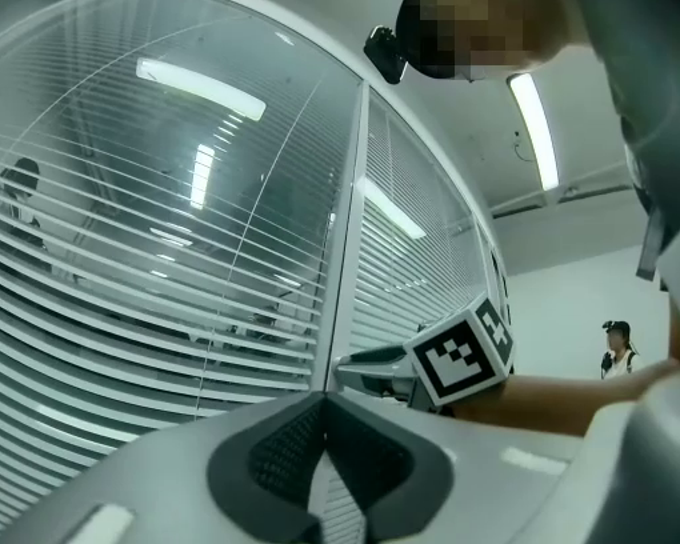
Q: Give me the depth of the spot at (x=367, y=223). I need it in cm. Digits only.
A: 47.2
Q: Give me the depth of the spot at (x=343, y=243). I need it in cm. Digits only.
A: 36.2
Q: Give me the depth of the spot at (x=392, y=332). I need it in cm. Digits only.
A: 42.8
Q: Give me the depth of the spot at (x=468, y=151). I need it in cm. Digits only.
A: 199.4
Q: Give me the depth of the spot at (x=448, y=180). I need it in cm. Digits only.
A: 114.7
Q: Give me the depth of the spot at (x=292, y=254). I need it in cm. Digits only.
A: 31.8
